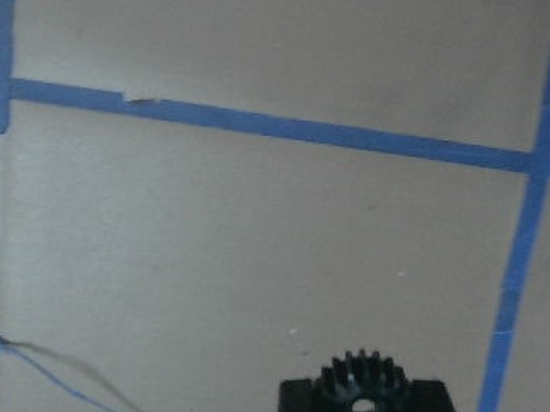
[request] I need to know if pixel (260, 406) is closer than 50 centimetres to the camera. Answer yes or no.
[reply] yes
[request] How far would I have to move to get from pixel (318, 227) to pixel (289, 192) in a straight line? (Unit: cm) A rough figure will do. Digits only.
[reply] 2
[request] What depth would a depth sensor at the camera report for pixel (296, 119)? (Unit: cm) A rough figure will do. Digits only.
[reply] 32
